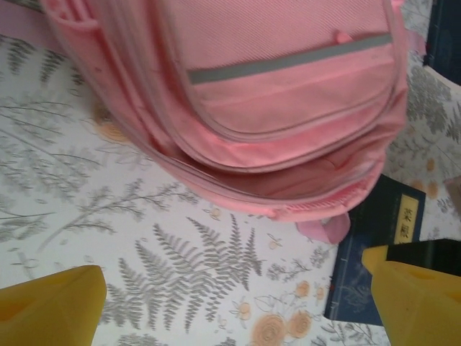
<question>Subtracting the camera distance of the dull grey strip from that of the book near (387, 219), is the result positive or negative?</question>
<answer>positive</answer>
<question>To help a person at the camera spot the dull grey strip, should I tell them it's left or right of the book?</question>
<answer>left</answer>
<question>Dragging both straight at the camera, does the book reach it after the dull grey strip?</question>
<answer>yes</answer>
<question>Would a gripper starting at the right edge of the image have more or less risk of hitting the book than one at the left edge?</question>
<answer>more</answer>
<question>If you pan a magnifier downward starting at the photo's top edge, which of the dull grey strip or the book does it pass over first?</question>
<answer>the dull grey strip</answer>
